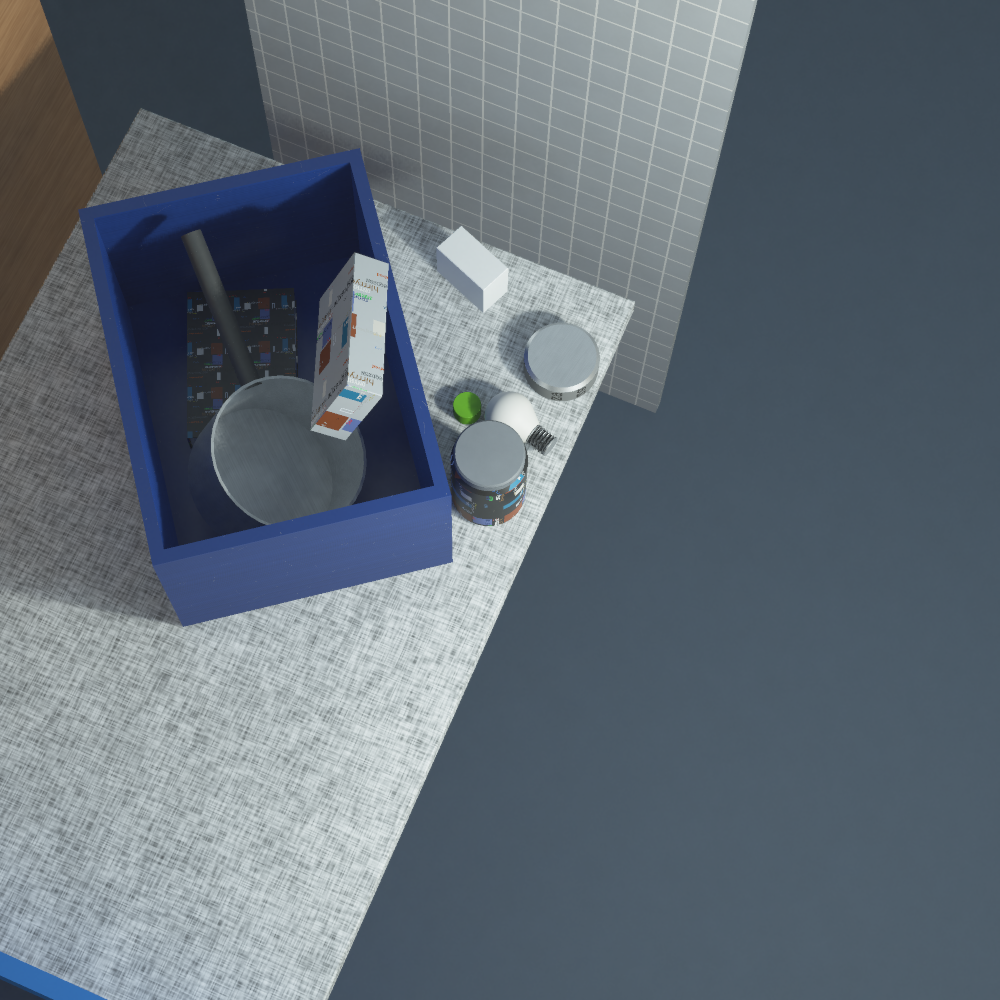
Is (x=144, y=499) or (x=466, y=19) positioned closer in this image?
(x=144, y=499)

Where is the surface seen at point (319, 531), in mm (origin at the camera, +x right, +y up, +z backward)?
(-179, -31, -1969)

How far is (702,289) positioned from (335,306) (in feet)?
4.580

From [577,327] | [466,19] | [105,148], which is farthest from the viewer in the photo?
[105,148]

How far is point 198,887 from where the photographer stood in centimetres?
205.5

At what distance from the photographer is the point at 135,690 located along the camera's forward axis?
6.964 ft

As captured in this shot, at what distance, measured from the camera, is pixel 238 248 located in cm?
220.5

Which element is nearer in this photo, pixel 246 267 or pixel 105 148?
pixel 246 267

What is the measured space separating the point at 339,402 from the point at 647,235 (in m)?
0.870

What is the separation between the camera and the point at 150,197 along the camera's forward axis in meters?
2.072

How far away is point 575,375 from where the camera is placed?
2.213m

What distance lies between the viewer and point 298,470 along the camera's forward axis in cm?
216.8

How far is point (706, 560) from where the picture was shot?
317.8 cm

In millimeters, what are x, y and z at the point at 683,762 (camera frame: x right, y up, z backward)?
(283, -405, -3069)

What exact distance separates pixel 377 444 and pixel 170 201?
0.355m

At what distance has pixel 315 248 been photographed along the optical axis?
2.251 meters

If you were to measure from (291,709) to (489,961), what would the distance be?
3.242ft
